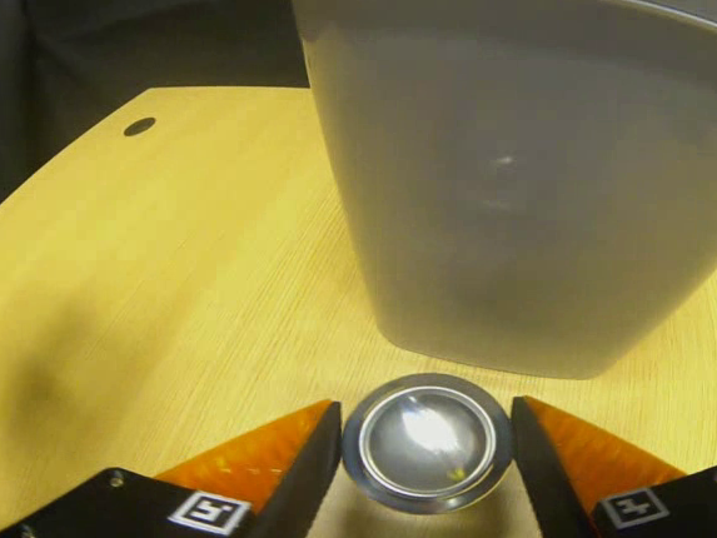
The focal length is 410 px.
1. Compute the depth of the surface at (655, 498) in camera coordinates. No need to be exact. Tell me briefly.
The distance between the lens and the surface at (655, 498) is 2 in.
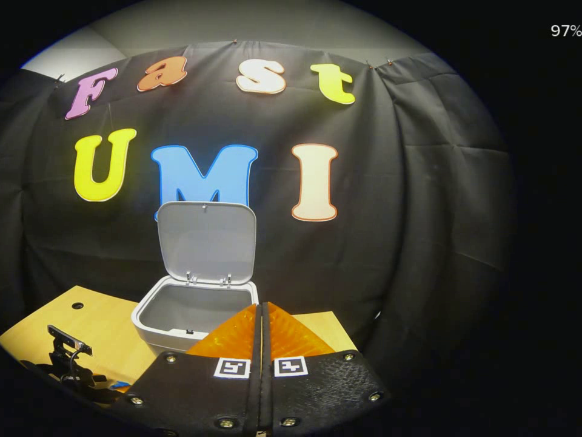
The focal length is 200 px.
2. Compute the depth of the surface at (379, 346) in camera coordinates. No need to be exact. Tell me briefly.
The distance between the lens and the surface at (379, 346) is 26 in.
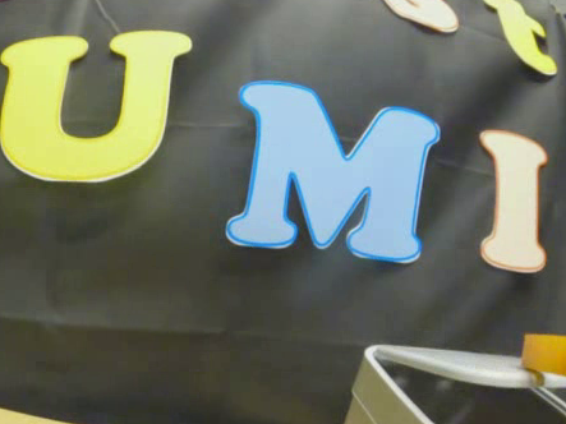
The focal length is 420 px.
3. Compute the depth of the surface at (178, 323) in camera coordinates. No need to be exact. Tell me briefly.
The distance between the lens and the surface at (178, 323) is 25 in.
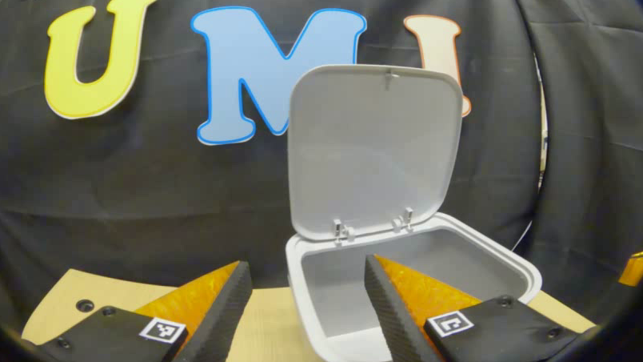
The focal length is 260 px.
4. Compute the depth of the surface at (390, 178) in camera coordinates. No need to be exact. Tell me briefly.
The distance between the lens and the surface at (390, 178) is 11 in.
